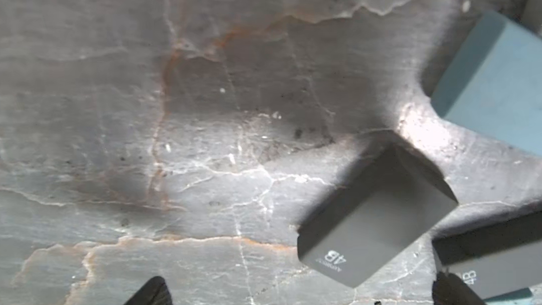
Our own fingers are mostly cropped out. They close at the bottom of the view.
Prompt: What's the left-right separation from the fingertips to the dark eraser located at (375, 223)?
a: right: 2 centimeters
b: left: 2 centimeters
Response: a

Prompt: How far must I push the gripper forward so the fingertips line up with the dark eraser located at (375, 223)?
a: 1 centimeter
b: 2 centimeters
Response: a

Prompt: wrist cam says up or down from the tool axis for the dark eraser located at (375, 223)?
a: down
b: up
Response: b

